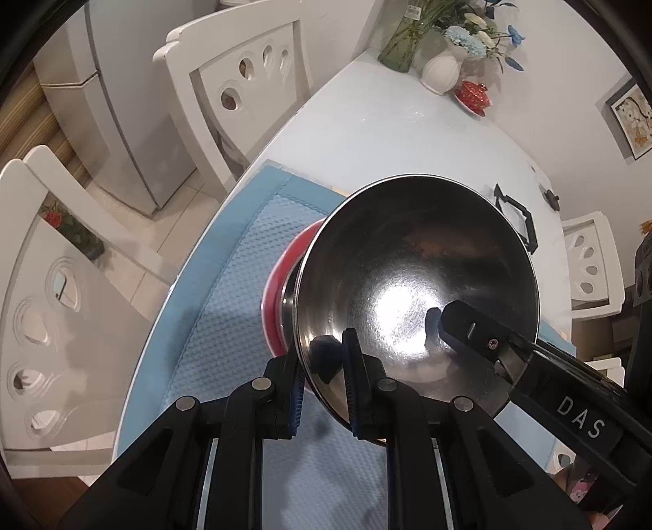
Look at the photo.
1. distance from camera to the surface at (276, 230)?
It's 25.0 centimetres away.
2. distance from camera to the surface at (137, 202)?
It's 86.0 centimetres away.
3. distance from camera to the surface at (233, 318)?
It's 21.6 centimetres away.
4. distance from camera to the surface at (250, 301)?
It's 22.4 centimetres away.
